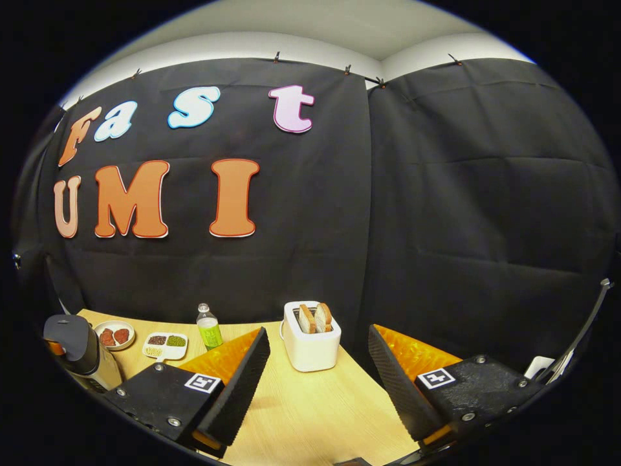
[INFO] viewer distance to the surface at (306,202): 0.755 metres
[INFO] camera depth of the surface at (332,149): 0.759 metres
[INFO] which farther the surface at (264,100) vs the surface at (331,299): The surface at (331,299)
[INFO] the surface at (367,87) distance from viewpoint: 0.805 metres
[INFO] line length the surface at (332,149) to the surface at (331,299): 0.706 metres
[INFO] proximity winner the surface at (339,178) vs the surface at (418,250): The surface at (418,250)
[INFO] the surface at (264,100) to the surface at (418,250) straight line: 0.849 metres
